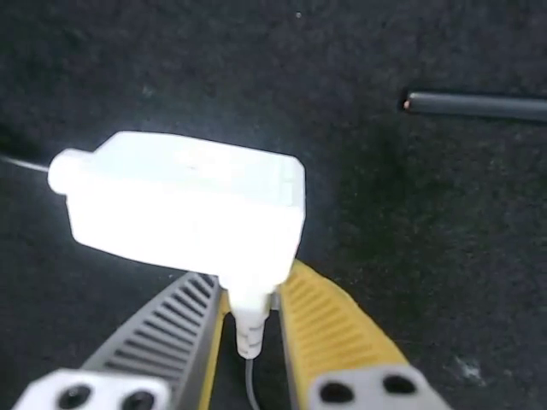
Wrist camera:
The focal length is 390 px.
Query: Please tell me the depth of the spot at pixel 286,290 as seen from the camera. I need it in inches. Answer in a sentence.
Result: In this image, the depth of the spot at pixel 286,290 is roughly 4.3 inches.
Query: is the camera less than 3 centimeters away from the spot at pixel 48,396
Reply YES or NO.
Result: NO
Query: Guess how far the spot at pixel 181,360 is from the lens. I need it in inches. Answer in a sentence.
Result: From the viewpoint of this photo, the spot at pixel 181,360 is 3.3 inches away.
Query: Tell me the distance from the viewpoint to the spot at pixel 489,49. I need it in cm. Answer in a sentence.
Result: The distance between the lens and the spot at pixel 489,49 is 8.7 centimeters.
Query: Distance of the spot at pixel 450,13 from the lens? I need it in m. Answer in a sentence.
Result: Along the camera's viewing axis, the spot at pixel 450,13 is 0.085 meters out.
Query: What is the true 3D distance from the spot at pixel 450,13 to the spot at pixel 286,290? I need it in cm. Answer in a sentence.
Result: The actual distance between the spot at pixel 450,13 and the spot at pixel 286,290 is close to 7.8 centimeters.
